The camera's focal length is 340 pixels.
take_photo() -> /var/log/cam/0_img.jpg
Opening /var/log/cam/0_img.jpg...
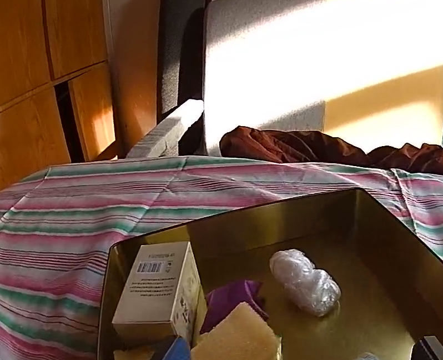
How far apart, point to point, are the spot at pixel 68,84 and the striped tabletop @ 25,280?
91.0cm
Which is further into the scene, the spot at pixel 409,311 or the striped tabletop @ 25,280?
The striped tabletop @ 25,280
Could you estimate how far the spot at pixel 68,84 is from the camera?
110.7cm
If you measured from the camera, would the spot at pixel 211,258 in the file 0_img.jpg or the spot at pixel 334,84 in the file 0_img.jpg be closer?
The spot at pixel 211,258 in the file 0_img.jpg
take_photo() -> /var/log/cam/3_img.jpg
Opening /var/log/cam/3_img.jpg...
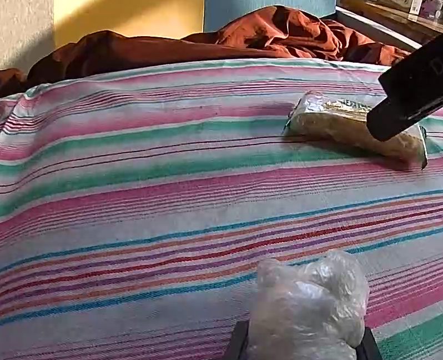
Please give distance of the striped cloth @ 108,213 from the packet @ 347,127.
16.1cm
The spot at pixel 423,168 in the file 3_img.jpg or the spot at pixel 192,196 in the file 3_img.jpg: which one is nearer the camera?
The spot at pixel 192,196 in the file 3_img.jpg
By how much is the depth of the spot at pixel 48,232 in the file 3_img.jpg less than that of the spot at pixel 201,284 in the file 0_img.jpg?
17.1cm
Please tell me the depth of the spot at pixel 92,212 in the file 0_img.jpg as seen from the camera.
50.6cm
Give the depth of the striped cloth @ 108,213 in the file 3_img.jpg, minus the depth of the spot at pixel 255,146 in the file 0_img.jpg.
-44.3cm
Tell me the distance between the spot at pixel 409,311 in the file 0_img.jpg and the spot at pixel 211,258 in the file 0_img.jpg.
20.9cm
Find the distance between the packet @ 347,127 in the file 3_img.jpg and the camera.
22.1cm
